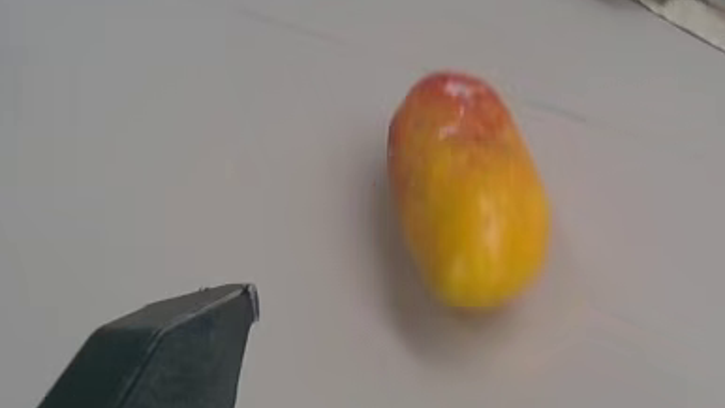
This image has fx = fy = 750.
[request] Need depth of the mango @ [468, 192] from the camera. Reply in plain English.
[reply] Relative to the camera, the mango @ [468, 192] sits at a depth of 24.0 cm.
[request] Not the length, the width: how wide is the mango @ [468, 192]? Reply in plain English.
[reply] The mango @ [468, 192] has a width of 4.9 cm.
